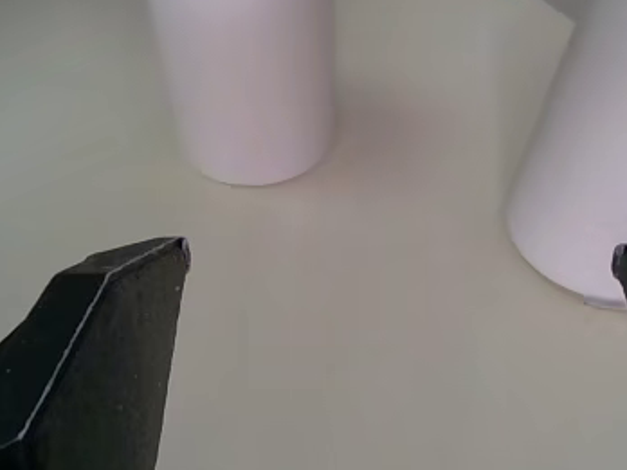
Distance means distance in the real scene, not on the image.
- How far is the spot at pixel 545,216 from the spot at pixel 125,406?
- around 22.7 centimetres
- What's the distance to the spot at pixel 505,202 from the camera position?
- around 33.0 centimetres
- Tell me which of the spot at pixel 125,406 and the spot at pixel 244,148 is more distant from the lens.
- the spot at pixel 244,148
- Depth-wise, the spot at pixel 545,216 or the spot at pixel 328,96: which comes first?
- the spot at pixel 545,216
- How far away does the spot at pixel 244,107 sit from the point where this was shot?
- around 29.5 centimetres
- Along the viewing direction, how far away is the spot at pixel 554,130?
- around 26.2 centimetres
